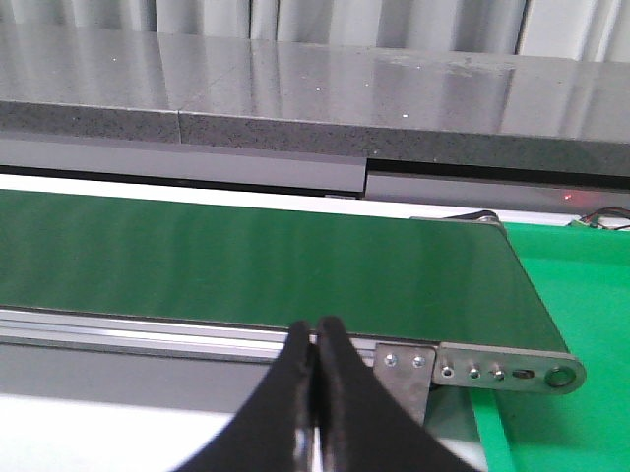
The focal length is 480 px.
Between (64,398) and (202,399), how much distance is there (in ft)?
0.290

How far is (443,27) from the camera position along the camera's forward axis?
1089 millimetres

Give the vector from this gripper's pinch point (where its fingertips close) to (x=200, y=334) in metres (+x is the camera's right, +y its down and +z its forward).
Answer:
(-0.068, 0.032, 0.165)

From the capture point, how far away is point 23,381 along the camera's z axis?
330 mm

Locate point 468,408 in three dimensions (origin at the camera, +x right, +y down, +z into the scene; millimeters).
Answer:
(103, 121, 321)

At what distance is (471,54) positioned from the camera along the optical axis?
1051 mm

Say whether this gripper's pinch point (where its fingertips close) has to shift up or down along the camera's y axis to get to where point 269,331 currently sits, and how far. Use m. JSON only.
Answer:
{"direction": "down", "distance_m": 0.030}

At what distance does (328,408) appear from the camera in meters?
0.083

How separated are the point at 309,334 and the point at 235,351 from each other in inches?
7.56

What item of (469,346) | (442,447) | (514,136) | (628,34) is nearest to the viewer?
(442,447)

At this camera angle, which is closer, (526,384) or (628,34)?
(526,384)

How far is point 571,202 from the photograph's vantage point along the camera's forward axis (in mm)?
594

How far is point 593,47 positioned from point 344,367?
1232 mm

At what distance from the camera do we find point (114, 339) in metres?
0.287

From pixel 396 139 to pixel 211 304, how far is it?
0.339 meters

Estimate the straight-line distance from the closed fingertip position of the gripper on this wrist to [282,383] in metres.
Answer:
0.034

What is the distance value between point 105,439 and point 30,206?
8.07 inches

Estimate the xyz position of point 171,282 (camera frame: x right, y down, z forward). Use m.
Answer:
(-0.091, 0.037, 0.314)

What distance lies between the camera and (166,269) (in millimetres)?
326

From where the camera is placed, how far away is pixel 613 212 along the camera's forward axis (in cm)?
57.9

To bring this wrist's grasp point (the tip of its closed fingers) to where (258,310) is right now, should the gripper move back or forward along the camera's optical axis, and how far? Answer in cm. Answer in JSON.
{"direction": "forward", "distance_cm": 17.6}

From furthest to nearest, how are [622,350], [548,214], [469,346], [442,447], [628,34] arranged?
1. [628,34]
2. [548,214]
3. [622,350]
4. [469,346]
5. [442,447]

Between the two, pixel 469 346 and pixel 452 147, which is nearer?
pixel 469 346

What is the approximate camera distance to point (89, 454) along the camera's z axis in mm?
284

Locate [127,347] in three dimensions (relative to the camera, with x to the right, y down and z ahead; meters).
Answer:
(-0.110, 0.073, 0.291)

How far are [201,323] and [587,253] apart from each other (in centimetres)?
39.5

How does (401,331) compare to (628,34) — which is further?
(628,34)
